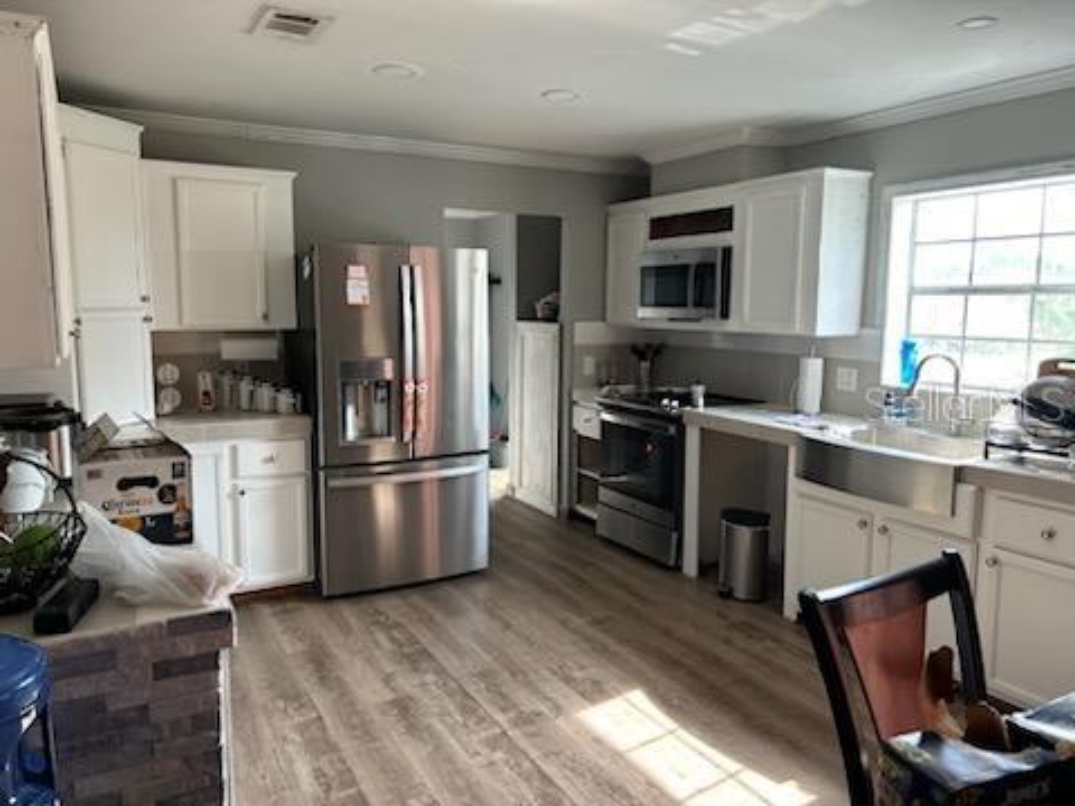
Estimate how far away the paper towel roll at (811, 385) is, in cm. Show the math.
Endpoints: (812, 356), (807, 414)
Physical span ≈ 30.7 cm
Span in pixels = √((812 − 807)² + (414 − 356)²) = 58 px
Focal length ≈ 790 px
Distance from the camera = focal length × physical span / span in pixels = 790 × 30.7 / 58 = 418.2 cm
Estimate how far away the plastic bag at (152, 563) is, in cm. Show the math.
Endpoints: (79, 512), (241, 577)
Physical span ≈ 34.2 cm
Span in pixels = √((241 − 79)² + (577 − 512)²) = 175 px
Distance from the camera = focal length × physical span / span in pixels = 790 × 34.2 / 175 = 154.4 cm
